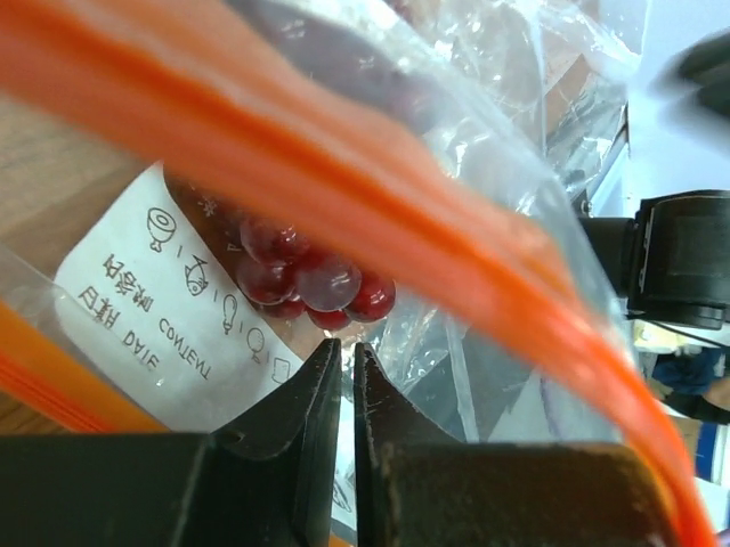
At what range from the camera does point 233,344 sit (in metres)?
0.16

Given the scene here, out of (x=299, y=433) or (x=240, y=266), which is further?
(x=240, y=266)

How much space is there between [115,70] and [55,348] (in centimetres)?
7.5

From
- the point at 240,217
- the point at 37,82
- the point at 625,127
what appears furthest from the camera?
the point at 625,127

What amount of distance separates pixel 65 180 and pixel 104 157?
12 millimetres

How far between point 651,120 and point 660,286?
0.35 metres

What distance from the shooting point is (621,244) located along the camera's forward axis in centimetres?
32.4

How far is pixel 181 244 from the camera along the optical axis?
0.14 metres

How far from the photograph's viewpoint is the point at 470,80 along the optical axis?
0.27m

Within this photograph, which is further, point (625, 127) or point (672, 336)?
point (672, 336)

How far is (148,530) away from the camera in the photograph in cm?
2.9

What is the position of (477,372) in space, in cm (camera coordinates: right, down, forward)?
(7.2, 6.5, 30.6)

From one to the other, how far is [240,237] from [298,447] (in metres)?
0.10

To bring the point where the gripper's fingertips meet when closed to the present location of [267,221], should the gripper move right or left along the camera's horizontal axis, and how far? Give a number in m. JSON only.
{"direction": "left", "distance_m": 0.026}

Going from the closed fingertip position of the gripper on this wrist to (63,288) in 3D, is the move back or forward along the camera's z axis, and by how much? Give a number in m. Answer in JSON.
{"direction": "back", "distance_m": 0.031}

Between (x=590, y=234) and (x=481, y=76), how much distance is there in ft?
0.49

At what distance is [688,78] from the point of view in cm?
12.8

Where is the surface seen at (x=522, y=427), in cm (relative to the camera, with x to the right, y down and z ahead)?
(12.6, 12.6, 36.9)

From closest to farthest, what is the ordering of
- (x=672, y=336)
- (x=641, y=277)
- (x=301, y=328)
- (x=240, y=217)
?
1. (x=240, y=217)
2. (x=301, y=328)
3. (x=641, y=277)
4. (x=672, y=336)

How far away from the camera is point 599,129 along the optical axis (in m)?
0.48

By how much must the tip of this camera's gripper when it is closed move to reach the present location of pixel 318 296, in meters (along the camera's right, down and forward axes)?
(-0.010, -0.018, 0.005)

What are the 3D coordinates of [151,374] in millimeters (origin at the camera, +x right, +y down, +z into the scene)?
(-67, 30, 134)

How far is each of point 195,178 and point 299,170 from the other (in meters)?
0.03

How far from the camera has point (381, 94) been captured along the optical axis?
21.2 cm

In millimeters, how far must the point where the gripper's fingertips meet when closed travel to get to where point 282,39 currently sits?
120

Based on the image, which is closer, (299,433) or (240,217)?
(299,433)

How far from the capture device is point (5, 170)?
10.8 cm
